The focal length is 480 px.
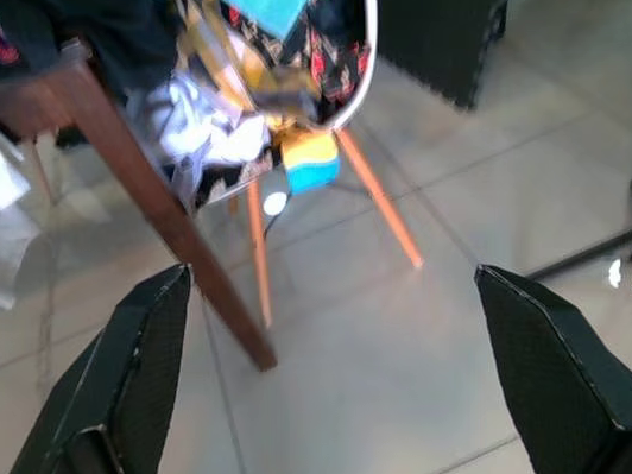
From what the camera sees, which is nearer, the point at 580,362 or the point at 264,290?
the point at 580,362

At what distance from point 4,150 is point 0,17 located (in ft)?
0.48

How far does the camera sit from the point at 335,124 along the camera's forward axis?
717 millimetres

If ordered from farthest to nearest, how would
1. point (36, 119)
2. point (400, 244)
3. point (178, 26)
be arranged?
1. point (400, 244)
2. point (178, 26)
3. point (36, 119)

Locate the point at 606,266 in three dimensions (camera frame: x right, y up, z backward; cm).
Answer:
(57.1, -5.8, -97.1)

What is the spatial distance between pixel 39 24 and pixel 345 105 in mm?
411

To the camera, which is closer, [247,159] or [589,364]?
[589,364]

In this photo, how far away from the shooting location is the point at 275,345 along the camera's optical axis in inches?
40.37

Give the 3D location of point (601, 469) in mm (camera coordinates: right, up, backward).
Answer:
(43, -35, -76)

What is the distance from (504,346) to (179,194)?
2.109ft

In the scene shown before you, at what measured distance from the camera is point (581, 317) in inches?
3.41

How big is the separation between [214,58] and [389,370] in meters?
0.64

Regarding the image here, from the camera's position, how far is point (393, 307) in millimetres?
1018

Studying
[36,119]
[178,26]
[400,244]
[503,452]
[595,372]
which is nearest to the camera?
[595,372]

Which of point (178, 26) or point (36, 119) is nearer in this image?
point (36, 119)

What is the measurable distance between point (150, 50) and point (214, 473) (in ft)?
2.42

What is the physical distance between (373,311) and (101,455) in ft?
3.19

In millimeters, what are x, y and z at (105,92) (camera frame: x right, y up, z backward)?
(-227, 156, -500)

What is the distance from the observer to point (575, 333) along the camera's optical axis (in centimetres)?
8.2

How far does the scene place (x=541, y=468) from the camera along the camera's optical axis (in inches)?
3.53

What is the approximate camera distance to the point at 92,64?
48.3 centimetres

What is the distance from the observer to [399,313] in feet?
3.30

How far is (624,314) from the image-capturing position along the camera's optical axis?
90.6 centimetres
